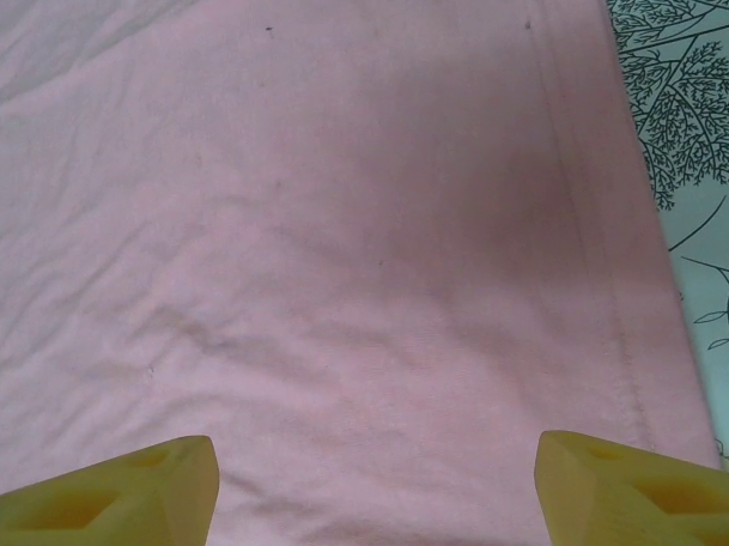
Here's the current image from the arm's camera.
Give me the depth of the spot at <528, 430>. [cm] Roughly is fine.
approximately 16 centimetres
What's the distance between the spot at <460, 132> and the spot at <273, 359> (cm)? Roughly is fine.
approximately 12 centimetres
What's the range from the camera to the spot at <460, 132> (cm)? Roughly is fine.
approximately 18 centimetres
Guess how far the spot at <273, 359> is from the lens. [cm] Roughly is fine.
approximately 20 centimetres
